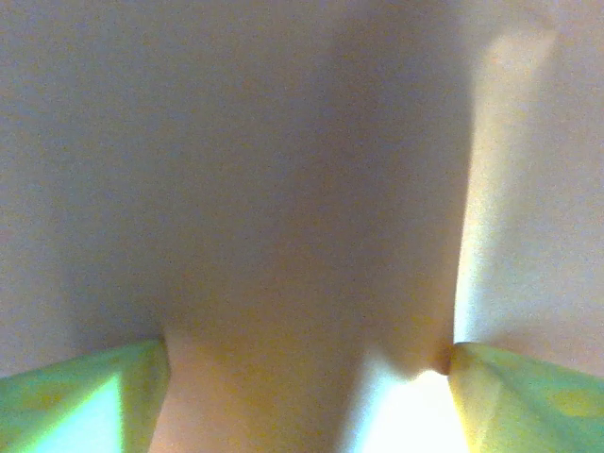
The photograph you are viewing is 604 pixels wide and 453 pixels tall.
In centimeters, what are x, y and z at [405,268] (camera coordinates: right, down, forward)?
(2.4, 1.0, 8.6)

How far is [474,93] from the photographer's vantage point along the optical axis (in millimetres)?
76

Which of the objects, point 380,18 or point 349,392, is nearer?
point 380,18

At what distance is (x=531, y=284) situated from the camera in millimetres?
87

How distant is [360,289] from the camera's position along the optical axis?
8.8 centimetres

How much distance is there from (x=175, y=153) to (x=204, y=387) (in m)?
0.060

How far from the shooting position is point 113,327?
9.2 centimetres

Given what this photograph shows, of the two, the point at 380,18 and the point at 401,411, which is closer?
the point at 380,18

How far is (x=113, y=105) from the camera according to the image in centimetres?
7.8

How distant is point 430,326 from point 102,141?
0.088 m

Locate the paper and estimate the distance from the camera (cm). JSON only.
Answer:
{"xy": [302, 189], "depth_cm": 8.2}

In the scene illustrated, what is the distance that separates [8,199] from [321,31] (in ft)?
0.261

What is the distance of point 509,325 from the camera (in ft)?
0.294

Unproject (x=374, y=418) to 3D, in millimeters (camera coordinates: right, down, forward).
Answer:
(19, 52, 98)

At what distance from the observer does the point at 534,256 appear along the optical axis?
8.5 centimetres

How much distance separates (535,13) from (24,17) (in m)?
0.102

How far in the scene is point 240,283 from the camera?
8.8cm
